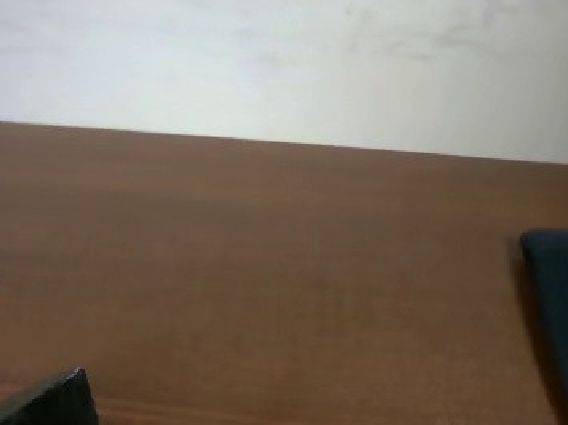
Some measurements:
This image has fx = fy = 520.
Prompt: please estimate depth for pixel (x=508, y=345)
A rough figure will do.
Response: Maybe 340 millimeters.

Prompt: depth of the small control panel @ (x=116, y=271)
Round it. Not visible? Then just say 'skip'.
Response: skip

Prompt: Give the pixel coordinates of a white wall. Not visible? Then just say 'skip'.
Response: (x=306, y=16)

